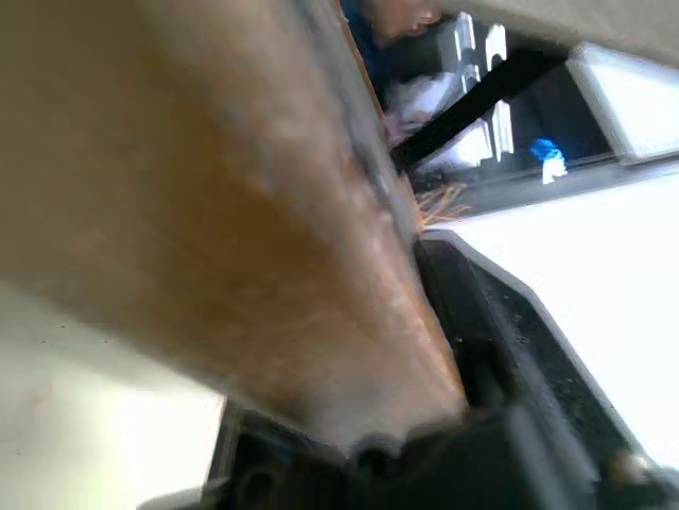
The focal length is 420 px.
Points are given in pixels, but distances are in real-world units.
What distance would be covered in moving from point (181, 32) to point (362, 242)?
0.027 meters

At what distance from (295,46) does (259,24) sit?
0.013 meters

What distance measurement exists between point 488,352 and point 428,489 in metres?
0.024

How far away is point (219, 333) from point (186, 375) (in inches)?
0.51

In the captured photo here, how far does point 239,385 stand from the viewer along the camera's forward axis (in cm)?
6.1

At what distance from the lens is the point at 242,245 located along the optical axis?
0.044m

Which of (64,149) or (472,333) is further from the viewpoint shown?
(472,333)

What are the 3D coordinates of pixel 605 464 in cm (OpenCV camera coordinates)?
(3.9, 3.0, 6.0)

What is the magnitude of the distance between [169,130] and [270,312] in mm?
24

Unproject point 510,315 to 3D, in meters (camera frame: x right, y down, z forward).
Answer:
(0.029, 0.010, 0.069)

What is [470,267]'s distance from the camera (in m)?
0.076

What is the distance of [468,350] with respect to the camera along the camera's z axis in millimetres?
68

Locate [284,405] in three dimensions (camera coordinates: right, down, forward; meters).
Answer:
(-0.008, 0.025, 0.071)

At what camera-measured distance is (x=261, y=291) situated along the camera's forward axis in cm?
4.8

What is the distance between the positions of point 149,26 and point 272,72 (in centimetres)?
1.2

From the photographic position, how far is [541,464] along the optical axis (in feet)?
0.173

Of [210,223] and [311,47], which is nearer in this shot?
[210,223]

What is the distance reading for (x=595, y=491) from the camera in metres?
0.055

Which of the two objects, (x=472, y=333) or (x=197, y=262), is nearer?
(x=197, y=262)

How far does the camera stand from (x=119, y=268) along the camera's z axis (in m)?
0.045

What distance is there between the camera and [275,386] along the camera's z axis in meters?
0.063
